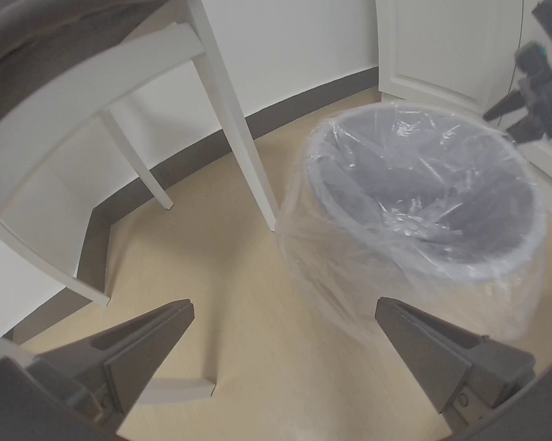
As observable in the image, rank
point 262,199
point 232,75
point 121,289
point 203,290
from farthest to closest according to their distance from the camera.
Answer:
point 232,75 → point 121,289 → point 203,290 → point 262,199

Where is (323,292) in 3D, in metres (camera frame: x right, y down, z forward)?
(0.044, 0.069, 0.186)

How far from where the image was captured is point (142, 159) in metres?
0.56

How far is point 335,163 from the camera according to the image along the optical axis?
0.18 meters

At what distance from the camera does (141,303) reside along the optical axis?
40.8cm

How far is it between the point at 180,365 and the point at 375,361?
33.3cm

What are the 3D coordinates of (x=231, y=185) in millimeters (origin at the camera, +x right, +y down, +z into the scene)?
(-131, -100, 579)

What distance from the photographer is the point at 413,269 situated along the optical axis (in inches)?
4.24

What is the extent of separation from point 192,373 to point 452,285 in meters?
0.40

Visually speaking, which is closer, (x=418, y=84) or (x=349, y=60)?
(x=418, y=84)

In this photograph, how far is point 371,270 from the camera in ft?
0.42

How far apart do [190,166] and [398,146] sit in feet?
2.10

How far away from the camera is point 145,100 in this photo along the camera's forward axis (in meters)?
0.46

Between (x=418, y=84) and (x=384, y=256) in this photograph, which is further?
(x=418, y=84)

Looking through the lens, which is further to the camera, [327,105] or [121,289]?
[327,105]

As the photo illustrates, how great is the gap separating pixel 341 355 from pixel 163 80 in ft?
2.46

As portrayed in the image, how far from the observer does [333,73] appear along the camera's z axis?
26.34 inches

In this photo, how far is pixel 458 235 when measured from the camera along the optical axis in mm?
193

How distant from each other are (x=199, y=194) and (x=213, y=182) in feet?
0.19

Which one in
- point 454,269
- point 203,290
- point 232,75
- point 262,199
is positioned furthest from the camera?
point 232,75

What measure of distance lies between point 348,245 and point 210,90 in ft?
0.75

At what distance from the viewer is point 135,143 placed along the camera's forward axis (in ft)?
1.71

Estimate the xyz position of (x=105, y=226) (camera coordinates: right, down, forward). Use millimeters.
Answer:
(-610, 32, 602)
